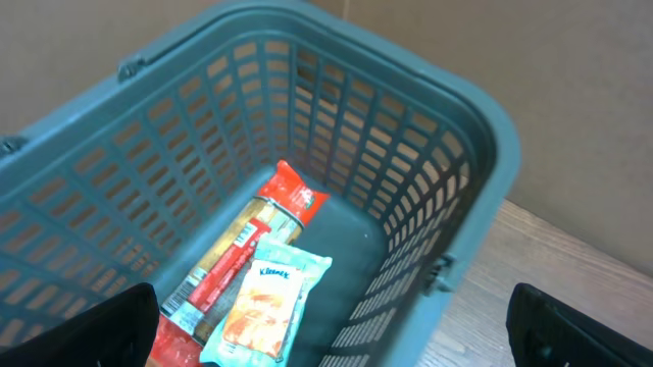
Does the grey basket at [268, 85] lie to the left of the gripper?
1) No
2) Yes
Answer:
2
Would the fingertips go beyond being level with the grey basket at [268, 85] if the gripper moved 0.5 metres the way it points?
1) No
2) Yes
Answer:
2
Which way must the white barcode label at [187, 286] move, left or right in the image, to line up with the gripper?
1) left
2) right
Answer:
2
To get to the grey basket at [268, 85], what vertical direction in the photo does the white barcode label need to move in?
1) down
2) up
Answer:
2
